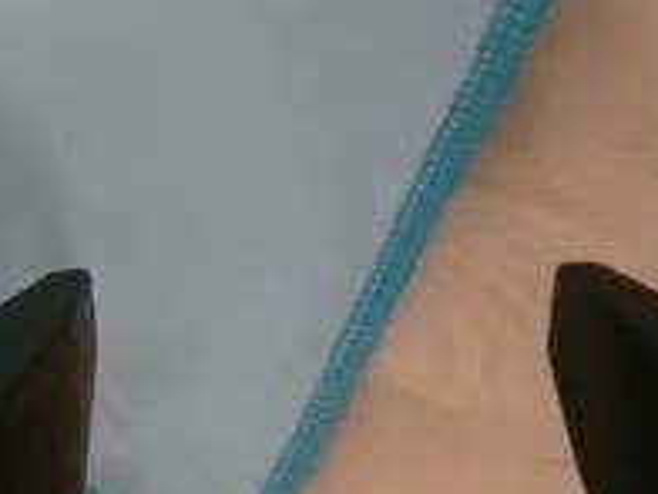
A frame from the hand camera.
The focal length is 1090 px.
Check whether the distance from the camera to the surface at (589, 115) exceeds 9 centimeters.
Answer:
yes
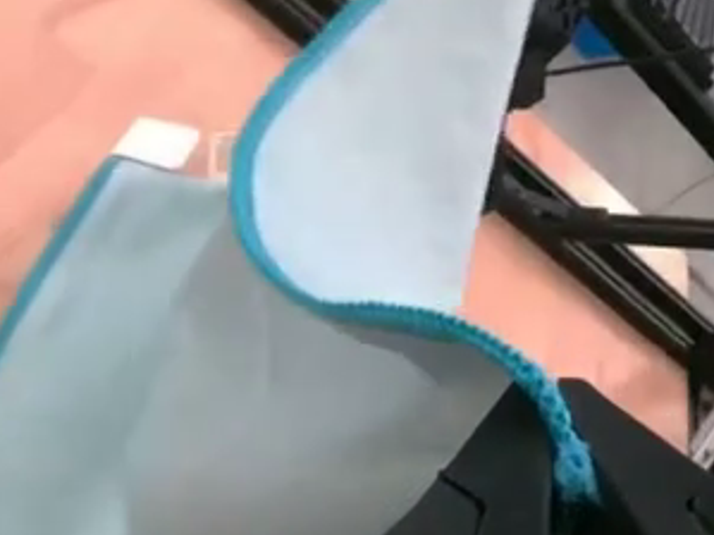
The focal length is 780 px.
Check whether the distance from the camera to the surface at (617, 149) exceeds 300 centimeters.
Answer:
no
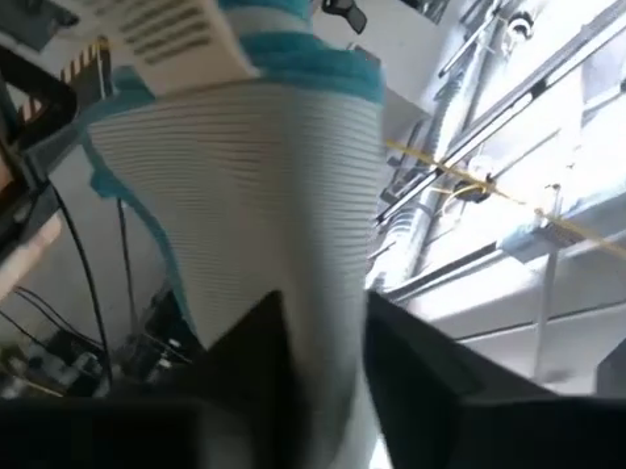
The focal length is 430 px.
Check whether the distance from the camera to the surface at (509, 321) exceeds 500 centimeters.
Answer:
no
